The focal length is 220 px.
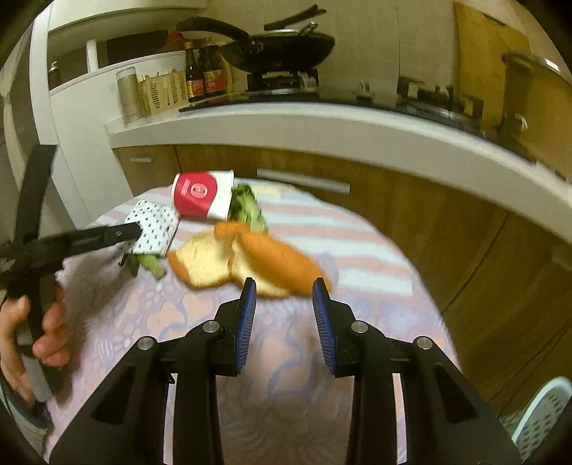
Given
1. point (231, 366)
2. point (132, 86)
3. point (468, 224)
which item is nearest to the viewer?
point (231, 366)

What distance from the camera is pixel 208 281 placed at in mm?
177

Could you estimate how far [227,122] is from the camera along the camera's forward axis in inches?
11.38

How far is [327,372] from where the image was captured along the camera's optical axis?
0.413 ft

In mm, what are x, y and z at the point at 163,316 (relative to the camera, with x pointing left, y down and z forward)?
(109, 74, 164)

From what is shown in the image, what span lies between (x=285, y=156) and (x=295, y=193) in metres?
0.06

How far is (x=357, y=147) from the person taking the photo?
22.9cm

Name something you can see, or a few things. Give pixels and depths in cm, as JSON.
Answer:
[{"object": "black wok", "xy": [286, 47], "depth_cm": 35.3}, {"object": "white countertop", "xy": [322, 122], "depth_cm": 22.9}]

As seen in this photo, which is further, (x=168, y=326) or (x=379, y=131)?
(x=379, y=131)

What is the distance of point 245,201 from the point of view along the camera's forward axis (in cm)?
23.7

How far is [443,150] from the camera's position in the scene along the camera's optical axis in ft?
0.58

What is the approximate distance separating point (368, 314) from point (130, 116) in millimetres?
801

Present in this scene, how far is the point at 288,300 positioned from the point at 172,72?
0.86 m

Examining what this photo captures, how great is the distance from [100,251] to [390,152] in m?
0.39

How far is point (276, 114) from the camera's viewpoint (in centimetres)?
24.9

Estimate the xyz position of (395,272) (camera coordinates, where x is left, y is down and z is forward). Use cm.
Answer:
(-10.1, 3.7, 18.2)

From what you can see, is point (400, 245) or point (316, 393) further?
point (400, 245)

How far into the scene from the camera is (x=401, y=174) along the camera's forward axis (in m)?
0.23
